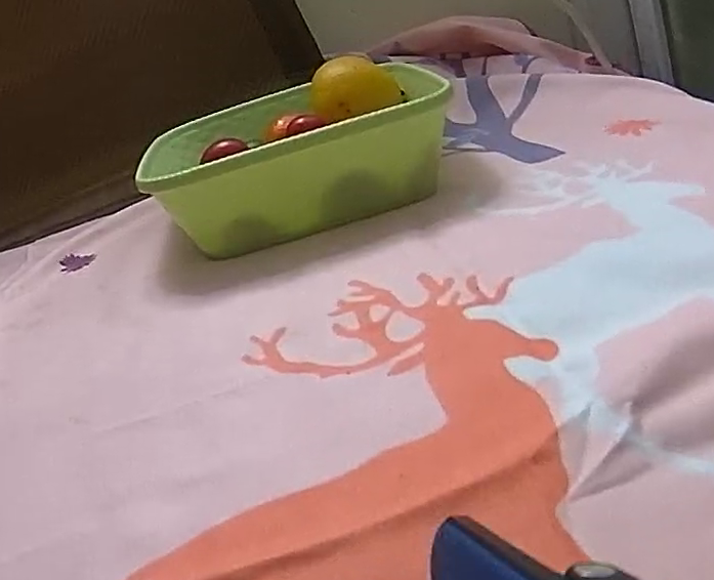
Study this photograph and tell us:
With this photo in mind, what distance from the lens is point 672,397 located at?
8.53 inches

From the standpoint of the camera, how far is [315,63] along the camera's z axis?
632 millimetres

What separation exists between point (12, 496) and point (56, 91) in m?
0.44

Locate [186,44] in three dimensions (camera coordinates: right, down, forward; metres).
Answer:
(-0.134, -0.205, 0.601)

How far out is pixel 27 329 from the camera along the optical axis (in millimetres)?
379

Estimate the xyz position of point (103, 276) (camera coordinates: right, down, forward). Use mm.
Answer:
(-144, -9, 420)

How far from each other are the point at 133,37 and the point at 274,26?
11.7 centimetres

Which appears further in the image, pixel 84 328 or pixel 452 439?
pixel 84 328

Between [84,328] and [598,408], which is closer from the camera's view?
[598,408]

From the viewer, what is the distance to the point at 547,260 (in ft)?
0.98

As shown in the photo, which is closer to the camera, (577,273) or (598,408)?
(598,408)

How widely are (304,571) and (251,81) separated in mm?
501

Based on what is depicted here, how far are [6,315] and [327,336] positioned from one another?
22.2cm

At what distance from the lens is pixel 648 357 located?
0.23m

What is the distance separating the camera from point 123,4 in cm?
57.7

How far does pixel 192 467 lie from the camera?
24.3cm

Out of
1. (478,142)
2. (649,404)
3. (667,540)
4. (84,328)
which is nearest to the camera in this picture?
(667,540)

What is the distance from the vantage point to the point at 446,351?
0.871 ft

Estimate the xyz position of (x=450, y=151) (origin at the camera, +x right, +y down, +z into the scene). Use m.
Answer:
(0.058, -0.083, 0.458)

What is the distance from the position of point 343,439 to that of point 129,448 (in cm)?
8.0

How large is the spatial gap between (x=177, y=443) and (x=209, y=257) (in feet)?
0.54

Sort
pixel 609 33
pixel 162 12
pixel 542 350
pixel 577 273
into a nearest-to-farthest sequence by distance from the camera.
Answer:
pixel 542 350 < pixel 577 273 < pixel 162 12 < pixel 609 33

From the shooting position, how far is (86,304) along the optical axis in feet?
1.28
